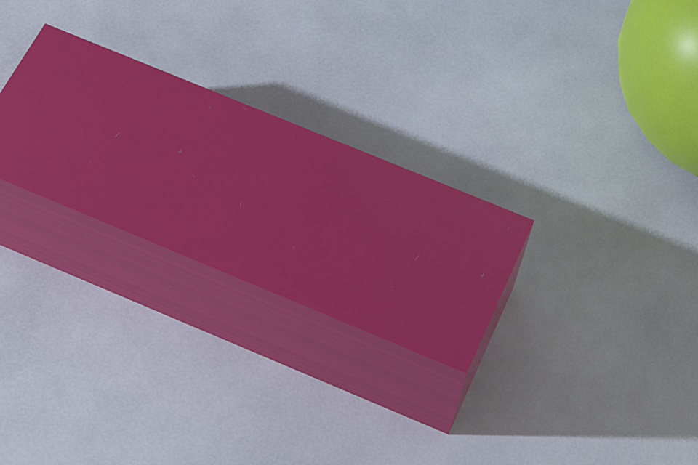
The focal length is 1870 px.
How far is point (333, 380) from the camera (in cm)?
48.0
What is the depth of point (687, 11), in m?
0.48
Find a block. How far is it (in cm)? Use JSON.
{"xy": [253, 227], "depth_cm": 46.3}
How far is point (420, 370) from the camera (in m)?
0.46
